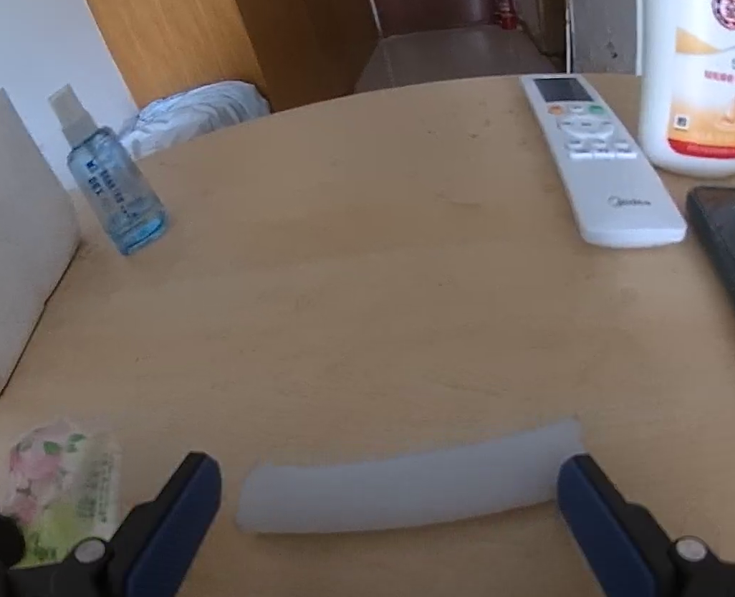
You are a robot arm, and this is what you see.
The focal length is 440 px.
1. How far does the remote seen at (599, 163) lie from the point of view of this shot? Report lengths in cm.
18.1cm
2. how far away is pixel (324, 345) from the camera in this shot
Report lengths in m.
0.174m
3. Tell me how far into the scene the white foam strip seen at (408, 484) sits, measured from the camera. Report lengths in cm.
11.8cm
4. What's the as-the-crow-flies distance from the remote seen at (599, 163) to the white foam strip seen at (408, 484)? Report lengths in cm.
16.7cm
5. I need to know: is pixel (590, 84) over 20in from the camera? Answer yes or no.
no
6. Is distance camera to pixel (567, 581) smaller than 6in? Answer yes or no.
yes
